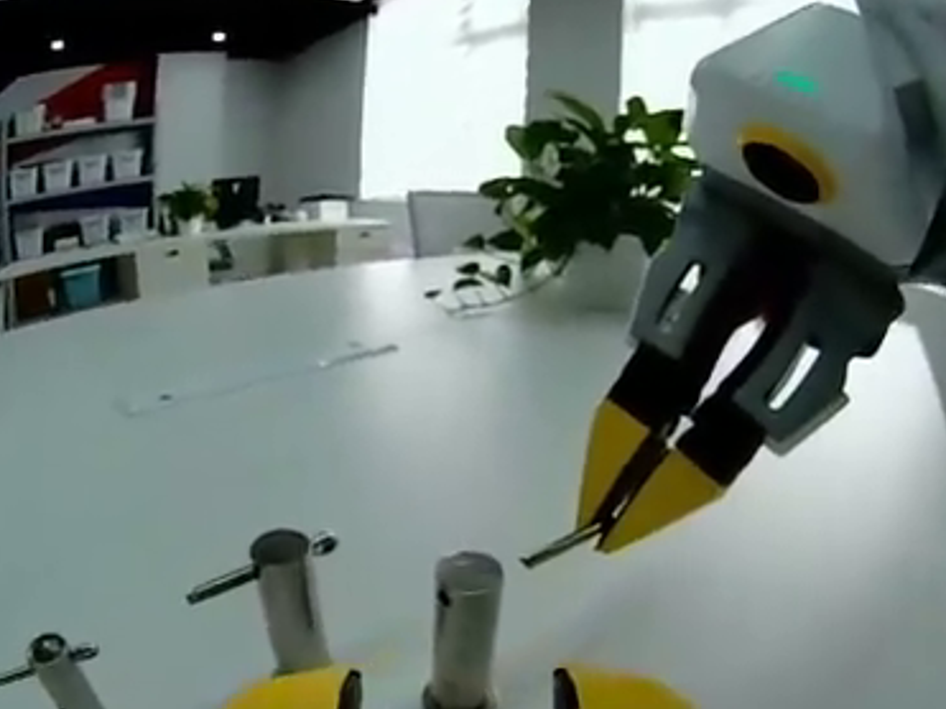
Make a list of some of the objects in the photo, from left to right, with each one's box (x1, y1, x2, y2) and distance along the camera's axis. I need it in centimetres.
white storage bin: [8, 166, 38, 199]; 326.5 cm
white storage bin: [41, 158, 74, 194]; 347.4 cm
white storage bin: [102, 82, 138, 122]; 367.2 cm
white storage bin: [110, 148, 143, 181]; 394.6 cm
green potted plant: [158, 181, 217, 235]; 282.6 cm
metal cylinder: [250, 528, 331, 673]; 15.0 cm
green potted plant: [449, 92, 696, 309]; 72.1 cm

